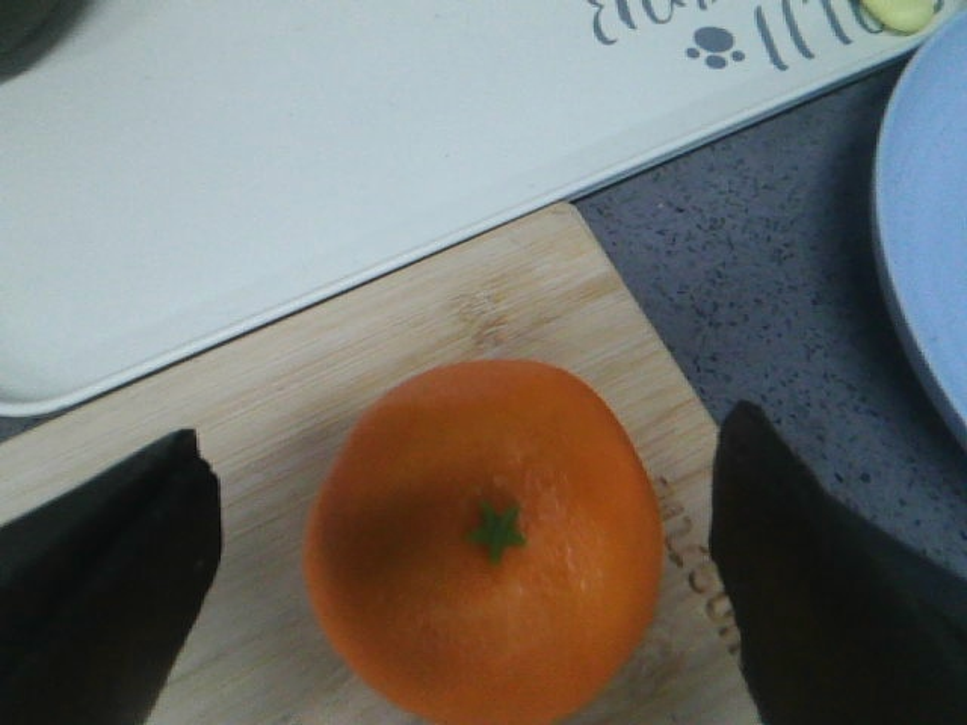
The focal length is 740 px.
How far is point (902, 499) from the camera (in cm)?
21.0
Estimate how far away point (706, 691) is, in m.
0.178
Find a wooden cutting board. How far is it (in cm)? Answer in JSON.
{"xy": [274, 399], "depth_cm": 20.2}
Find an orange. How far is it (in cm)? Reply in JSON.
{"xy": [485, 535], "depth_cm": 13.1}
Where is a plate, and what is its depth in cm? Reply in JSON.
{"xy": [922, 150], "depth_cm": 24.2}
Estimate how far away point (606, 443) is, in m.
0.146
